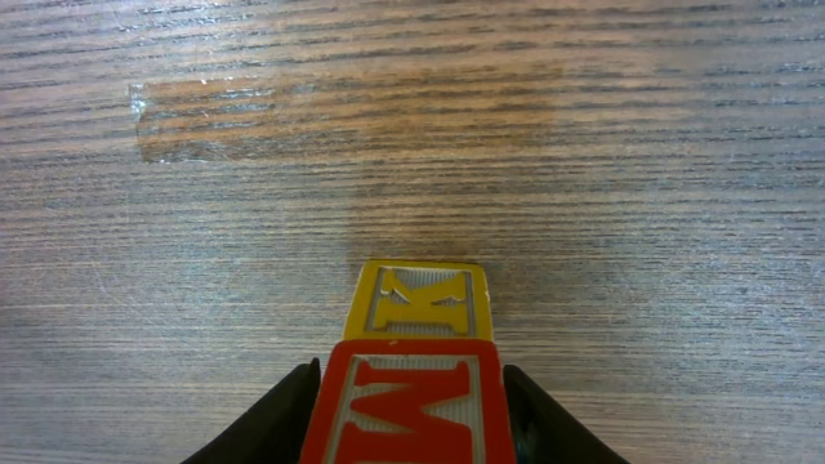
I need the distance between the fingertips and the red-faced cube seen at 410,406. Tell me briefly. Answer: 3.0 centimeters, roughly.
